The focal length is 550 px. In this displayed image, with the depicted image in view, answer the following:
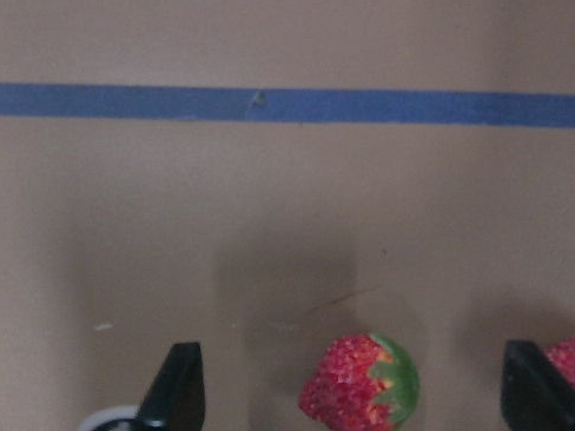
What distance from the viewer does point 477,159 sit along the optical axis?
0.17 metres

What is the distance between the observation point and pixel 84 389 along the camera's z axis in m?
0.19

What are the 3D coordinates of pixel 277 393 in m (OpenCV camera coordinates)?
(-0.003, 0.060, 0.184)

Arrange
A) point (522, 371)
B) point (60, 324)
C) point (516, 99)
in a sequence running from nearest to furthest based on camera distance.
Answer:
point (522, 371), point (516, 99), point (60, 324)

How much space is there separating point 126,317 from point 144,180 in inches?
1.79

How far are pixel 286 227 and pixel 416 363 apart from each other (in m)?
0.06

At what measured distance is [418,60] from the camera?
0.16 meters

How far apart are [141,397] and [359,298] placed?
0.266 feet

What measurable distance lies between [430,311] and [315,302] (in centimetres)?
3.7

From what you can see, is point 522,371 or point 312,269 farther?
point 312,269

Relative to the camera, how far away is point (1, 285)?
18.1cm

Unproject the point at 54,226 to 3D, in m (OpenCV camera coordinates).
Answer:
(-0.073, 0.004, 0.176)

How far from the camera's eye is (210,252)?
0.17m

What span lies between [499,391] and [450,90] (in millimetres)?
100

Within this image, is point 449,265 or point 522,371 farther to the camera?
point 449,265

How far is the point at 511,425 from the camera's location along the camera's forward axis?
152 mm

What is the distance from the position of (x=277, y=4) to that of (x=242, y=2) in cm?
1.0

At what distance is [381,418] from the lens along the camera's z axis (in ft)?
0.50

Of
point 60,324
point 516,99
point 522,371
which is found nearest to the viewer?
point 522,371

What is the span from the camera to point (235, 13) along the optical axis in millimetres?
161

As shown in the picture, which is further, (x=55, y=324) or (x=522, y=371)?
(x=55, y=324)

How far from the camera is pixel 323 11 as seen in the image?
159 millimetres

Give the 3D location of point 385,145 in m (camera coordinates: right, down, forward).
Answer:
(0.030, -0.021, 0.166)
